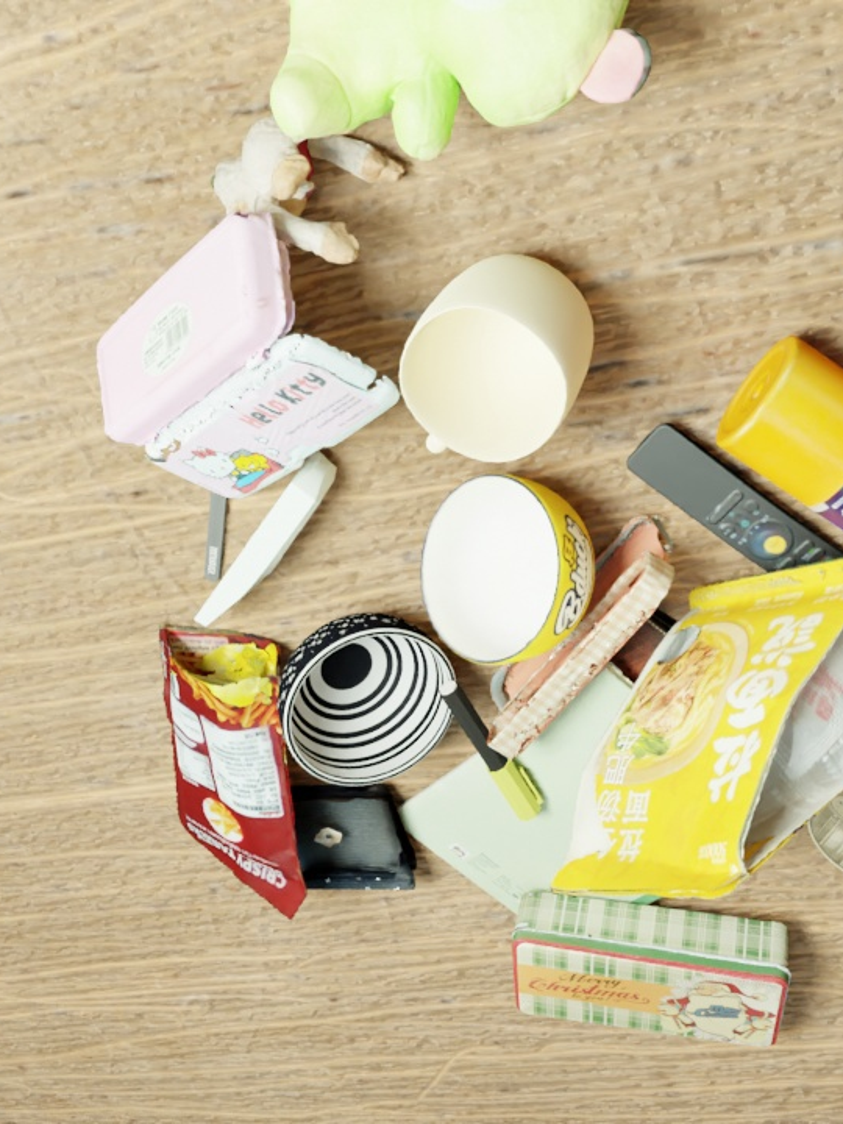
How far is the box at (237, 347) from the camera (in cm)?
83.5
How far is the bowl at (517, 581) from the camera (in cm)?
89.8
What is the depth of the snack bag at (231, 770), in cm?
104.2
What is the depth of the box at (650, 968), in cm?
107.9
